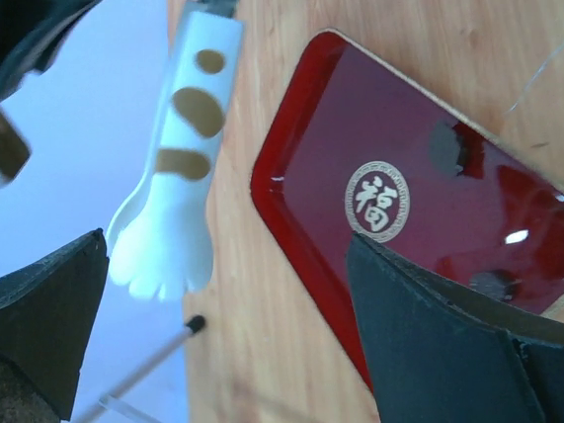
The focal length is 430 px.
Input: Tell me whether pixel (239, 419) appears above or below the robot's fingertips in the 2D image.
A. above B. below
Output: B. below
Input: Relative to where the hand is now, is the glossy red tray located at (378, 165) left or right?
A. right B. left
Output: A. right
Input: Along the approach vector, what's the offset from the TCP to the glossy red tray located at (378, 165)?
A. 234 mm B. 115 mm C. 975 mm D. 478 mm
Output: B. 115 mm
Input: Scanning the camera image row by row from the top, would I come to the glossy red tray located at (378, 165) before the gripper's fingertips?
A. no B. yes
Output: B. yes
